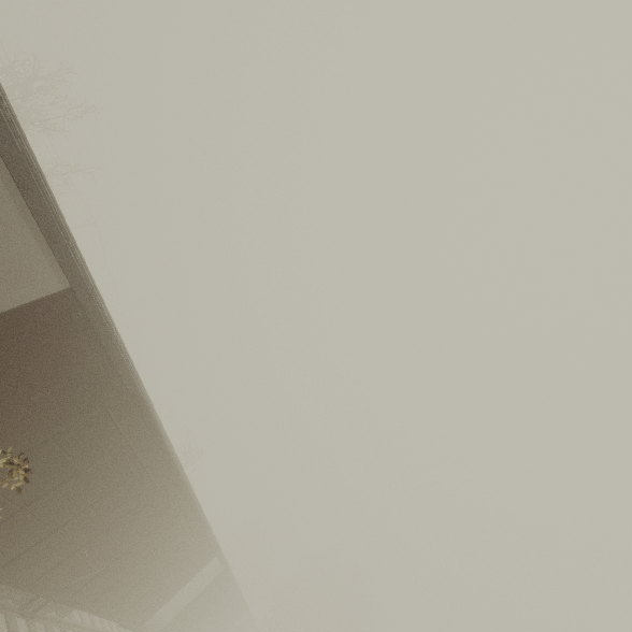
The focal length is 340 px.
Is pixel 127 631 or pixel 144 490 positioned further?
pixel 127 631

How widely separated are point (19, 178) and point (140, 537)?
32.9ft

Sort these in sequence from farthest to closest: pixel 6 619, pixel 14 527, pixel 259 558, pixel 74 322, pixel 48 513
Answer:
pixel 259 558 > pixel 6 619 > pixel 48 513 > pixel 14 527 > pixel 74 322

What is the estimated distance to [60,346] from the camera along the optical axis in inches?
197

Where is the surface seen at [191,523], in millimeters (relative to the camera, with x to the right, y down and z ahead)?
(-4213, 6976, 11603)

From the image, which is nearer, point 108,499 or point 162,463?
point 108,499

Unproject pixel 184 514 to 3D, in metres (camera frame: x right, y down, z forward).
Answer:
(-4.17, 6.21, 10.82)

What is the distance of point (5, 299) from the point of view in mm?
7088

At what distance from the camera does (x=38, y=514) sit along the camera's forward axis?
6.51m

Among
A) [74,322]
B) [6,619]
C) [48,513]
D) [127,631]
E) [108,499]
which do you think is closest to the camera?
[74,322]

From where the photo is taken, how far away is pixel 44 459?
5.93 meters

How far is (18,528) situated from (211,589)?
47.8ft

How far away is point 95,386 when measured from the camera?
5.81 meters

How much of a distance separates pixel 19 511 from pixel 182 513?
17.7 feet

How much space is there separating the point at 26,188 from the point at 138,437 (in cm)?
550

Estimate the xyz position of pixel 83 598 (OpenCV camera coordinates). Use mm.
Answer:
(-6308, 7599, 9286)

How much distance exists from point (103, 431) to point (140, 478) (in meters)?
2.35

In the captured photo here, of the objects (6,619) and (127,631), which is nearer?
(6,619)

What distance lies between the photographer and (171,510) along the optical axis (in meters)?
10.1

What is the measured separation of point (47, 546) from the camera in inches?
283
